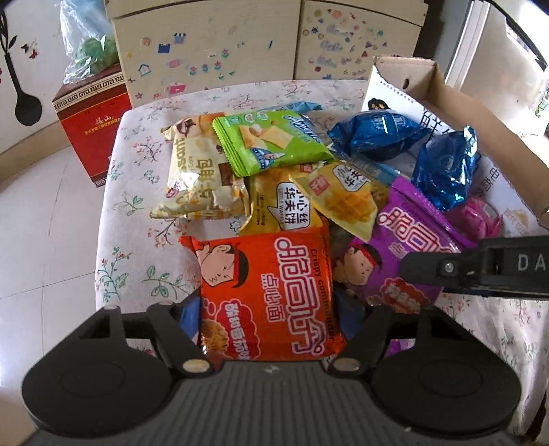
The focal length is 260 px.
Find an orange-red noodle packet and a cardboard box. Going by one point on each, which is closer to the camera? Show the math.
Orange-red noodle packet: at (267, 307), depth: about 12.7 cm
Cardboard box: at (90, 107), depth: about 41.5 cm
Depths: 12.7 < 41.5
Closer to the camera: orange-red noodle packet
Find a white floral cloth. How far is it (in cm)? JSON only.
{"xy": [143, 267], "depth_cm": 17.5}
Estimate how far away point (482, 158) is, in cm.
17.9
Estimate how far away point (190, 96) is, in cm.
33.2
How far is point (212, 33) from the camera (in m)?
0.271
